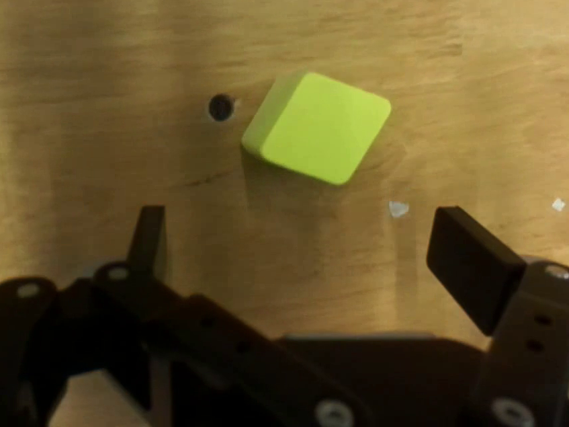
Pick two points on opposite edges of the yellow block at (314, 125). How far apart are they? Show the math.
Real span: about 3.8 cm
Edge pixels: (260, 105), (370, 146)
Span in the image = sqrt((370 - 260)^2 + (146 - 105)^2) = 117 px
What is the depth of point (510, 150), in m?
0.176
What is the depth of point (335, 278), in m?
0.178
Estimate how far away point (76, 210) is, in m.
0.170
